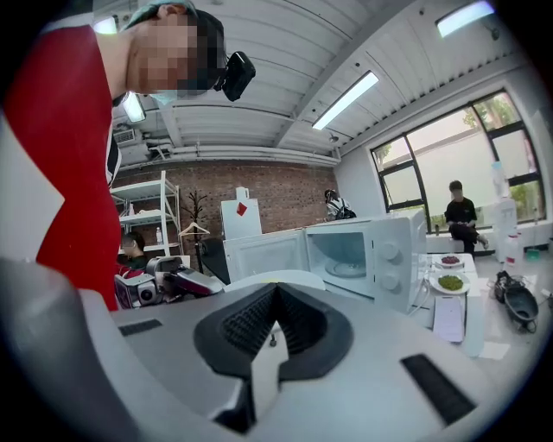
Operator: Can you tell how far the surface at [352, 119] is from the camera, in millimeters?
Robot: 1921 millimeters
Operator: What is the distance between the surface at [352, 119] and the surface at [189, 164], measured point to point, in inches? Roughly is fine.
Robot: 126 inches
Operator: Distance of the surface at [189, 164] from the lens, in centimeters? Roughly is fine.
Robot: 202 centimeters
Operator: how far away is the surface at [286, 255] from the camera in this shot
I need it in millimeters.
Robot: 538 millimeters
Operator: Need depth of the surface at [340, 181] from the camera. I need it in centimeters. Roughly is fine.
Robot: 322 centimeters
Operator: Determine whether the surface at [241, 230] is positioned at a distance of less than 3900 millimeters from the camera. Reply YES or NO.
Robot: YES
